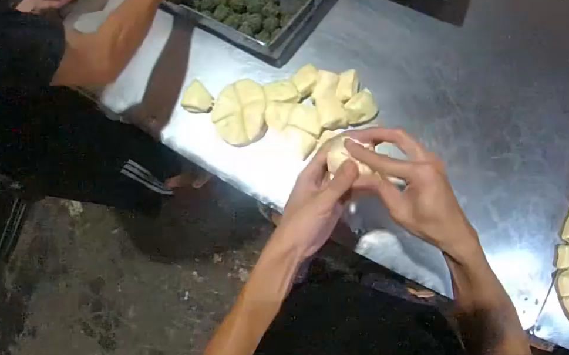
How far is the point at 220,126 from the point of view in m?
0.615

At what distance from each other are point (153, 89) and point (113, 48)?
0.632ft

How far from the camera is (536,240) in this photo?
0.541 meters

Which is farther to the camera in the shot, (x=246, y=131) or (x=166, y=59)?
(x=166, y=59)

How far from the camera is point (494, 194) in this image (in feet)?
1.845

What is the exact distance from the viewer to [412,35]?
62.1 centimetres

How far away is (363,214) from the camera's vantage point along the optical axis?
1.939ft

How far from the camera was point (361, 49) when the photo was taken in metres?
0.630

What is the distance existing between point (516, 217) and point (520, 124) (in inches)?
6.87

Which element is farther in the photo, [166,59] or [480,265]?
[166,59]

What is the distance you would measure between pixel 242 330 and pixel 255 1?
22.73 inches

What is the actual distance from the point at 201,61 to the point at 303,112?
0.228m

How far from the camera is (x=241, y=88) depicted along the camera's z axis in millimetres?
618

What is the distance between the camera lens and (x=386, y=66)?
2.021 feet

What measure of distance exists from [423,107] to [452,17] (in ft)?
0.689

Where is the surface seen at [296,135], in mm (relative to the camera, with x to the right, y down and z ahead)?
(19, -71, 607)

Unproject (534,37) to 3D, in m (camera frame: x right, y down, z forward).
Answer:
(0.524, -0.284, 0.583)

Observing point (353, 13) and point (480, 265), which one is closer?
point (480, 265)

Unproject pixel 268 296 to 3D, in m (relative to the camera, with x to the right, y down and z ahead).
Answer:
(-0.020, 0.138, 0.401)

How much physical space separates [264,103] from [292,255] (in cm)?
29.8

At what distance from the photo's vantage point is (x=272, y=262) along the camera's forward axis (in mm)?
397
